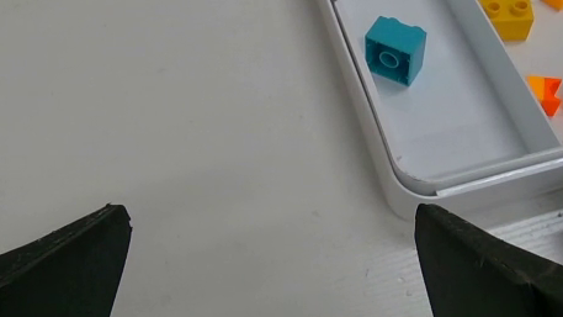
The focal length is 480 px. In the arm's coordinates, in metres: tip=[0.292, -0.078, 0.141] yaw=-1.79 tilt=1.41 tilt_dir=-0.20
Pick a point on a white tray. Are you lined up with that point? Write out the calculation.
White tray: pixel (465, 139)
Going straight down, the gripper lands at: (317, 309)
Error right in the image ~ 0.092 m
Error up in the image ~ 0.090 m
Image right, in the arm's axes = (cos(yaw), sin(yaw)) = (cos(-1.79), sin(-1.79)) = (-0.217, -0.976)
Image up, in the arm's axes = (-sin(yaw), cos(yaw)) = (0.976, -0.217)
Move = error right * image right + error up * image up = 0.092 * (-0.217, -0.976) + 0.090 * (0.976, -0.217) = (0.068, -0.109) m
Goal = tip + move = (0.292, -0.078) + (0.068, -0.109) = (0.360, -0.187) m
Distance to move = sqrt(0.068**2 + (-0.109)**2) = 0.128 m
Lined up (within 0.02 m)? 0.128 >= 0.02, so no
